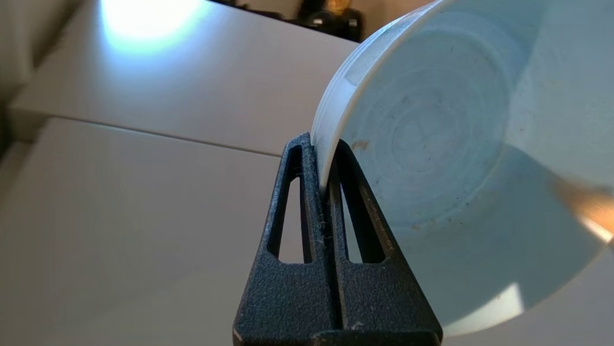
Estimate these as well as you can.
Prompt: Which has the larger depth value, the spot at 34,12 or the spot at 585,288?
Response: The spot at 585,288

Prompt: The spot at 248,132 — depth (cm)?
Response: 39.2 centimeters

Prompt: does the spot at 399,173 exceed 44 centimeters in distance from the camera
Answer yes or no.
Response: No

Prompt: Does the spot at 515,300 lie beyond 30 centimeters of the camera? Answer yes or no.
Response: No

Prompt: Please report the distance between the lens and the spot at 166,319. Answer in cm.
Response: 23.8 centimeters

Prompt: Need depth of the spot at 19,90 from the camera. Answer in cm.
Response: 34.6 centimeters

